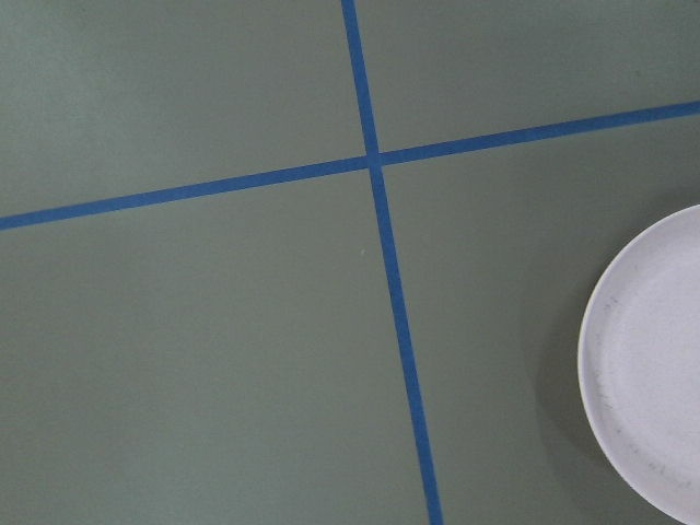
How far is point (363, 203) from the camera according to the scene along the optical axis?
386 millimetres

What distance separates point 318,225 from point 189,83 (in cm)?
15.1

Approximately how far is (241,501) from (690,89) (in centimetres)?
45.5

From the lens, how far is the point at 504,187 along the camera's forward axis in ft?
1.248

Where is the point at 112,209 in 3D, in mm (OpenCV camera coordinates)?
(-186, -44, 396)

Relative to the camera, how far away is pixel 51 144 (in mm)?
401

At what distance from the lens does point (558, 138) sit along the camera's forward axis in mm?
380

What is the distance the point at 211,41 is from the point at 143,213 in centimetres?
14.5

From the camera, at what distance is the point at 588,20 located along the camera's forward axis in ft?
1.250

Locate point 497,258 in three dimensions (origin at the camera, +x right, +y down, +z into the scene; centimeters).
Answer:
(10.9, -0.5, 37.9)

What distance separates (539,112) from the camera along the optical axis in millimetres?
381

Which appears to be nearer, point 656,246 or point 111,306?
point 656,246

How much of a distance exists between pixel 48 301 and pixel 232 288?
0.146 metres

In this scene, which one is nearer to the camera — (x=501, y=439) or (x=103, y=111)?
(x=501, y=439)

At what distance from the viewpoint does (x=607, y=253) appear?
37.7 cm

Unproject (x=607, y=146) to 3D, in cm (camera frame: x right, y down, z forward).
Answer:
(19.1, -8.9, 37.8)

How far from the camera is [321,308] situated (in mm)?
384

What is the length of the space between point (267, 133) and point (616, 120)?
10.32 inches

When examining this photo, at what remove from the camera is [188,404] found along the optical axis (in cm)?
38.7

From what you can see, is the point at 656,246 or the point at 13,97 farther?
the point at 13,97

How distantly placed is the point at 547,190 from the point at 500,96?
0.079 metres
